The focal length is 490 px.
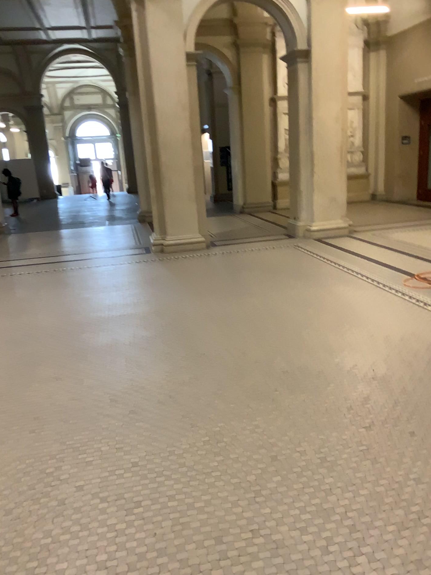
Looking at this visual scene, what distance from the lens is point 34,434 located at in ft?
9.52

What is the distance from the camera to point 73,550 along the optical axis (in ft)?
6.62

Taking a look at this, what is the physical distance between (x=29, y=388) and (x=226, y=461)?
5.61 ft

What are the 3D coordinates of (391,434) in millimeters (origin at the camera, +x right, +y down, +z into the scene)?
(966, 806, 2681)

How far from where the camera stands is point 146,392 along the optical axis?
3.34m

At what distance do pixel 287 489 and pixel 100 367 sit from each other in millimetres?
1966

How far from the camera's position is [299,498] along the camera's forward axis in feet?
7.31

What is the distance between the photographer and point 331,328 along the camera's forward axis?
170 inches

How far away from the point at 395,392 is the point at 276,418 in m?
0.82

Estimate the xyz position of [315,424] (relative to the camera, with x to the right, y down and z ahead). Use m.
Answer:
(0.58, 0.80, 2.82)

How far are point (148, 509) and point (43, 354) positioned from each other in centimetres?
227

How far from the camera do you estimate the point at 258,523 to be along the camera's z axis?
6.87ft

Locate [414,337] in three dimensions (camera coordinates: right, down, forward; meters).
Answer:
(1.63, 0.41, 4.00)

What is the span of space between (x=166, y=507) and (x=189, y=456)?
15.1 inches

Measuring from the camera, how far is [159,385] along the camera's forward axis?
3434mm

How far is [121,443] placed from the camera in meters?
2.75

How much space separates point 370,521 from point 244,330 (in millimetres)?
2441

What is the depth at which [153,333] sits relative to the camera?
4.47m
